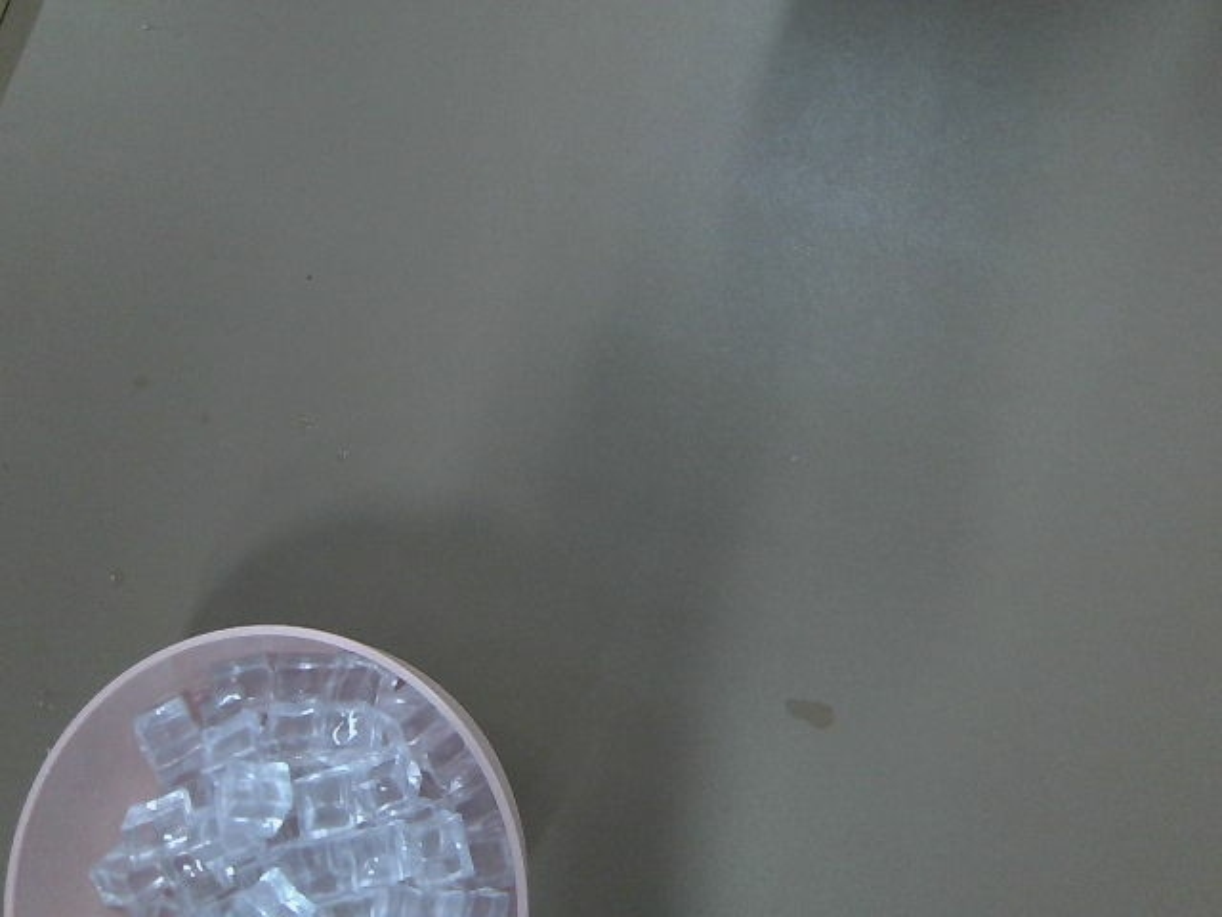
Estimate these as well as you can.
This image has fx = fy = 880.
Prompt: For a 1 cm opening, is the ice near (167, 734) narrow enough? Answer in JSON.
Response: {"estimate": false}

